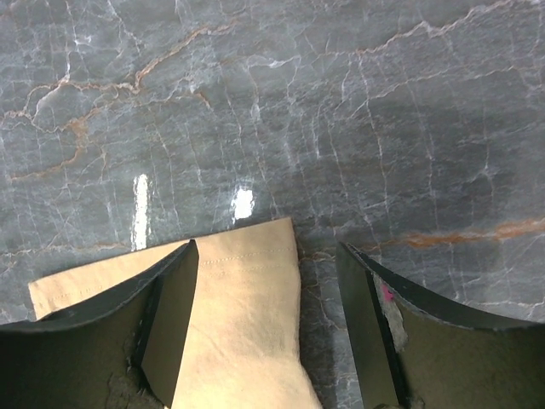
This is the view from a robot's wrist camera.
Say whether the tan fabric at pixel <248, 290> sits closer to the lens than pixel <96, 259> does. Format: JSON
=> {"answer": true}
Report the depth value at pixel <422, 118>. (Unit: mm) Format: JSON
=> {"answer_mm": 134}
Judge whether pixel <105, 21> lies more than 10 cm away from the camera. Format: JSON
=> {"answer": true}
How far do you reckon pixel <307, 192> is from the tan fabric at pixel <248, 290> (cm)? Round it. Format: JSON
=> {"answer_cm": 6}
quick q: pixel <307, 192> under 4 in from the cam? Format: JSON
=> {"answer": false}
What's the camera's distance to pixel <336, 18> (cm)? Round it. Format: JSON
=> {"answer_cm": 14}
